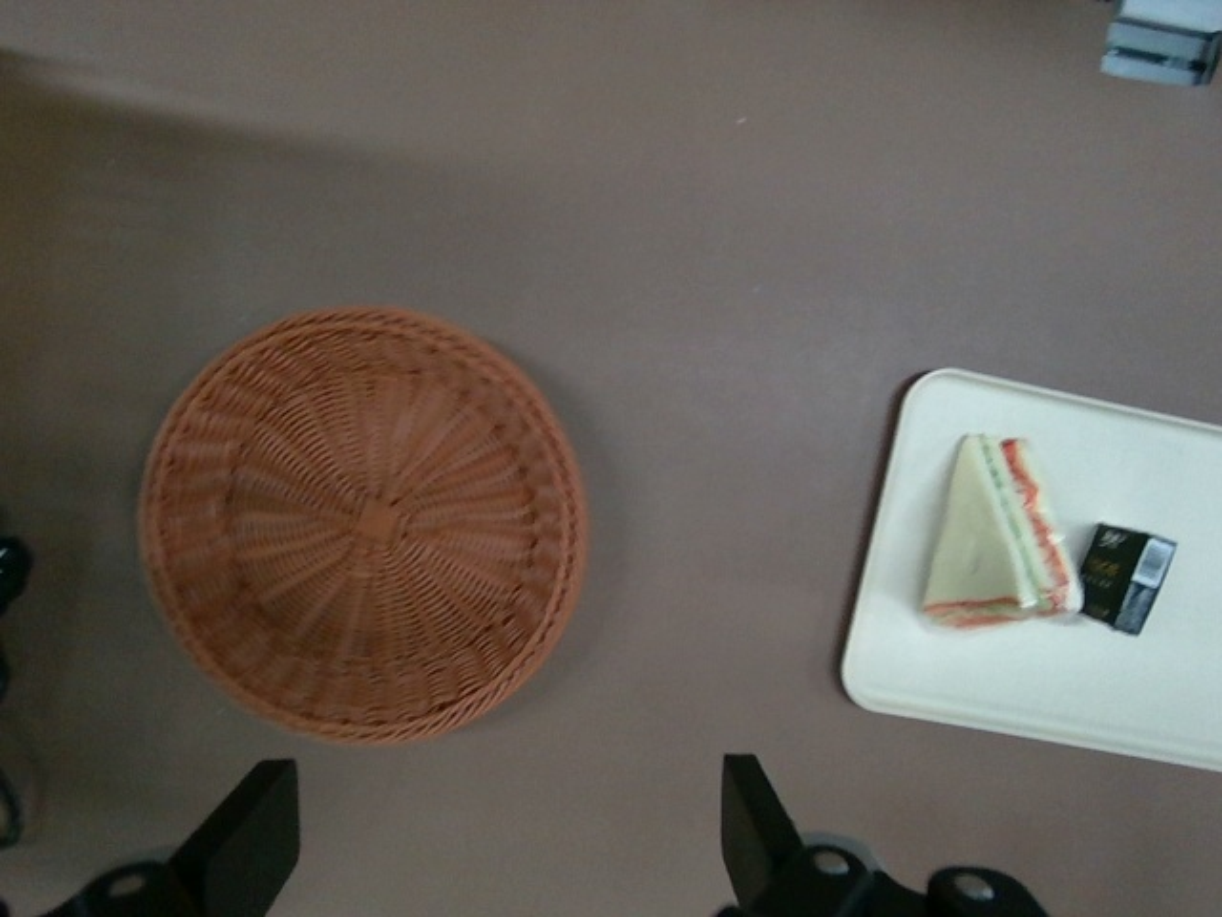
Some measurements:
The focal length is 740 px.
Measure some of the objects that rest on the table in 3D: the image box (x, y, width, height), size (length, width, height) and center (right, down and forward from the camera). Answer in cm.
1. brown wicker basket: [139, 308, 447, 435]; [28.2, 28.2, 5.8]; [-16.3, 4.7, 51.6] cm

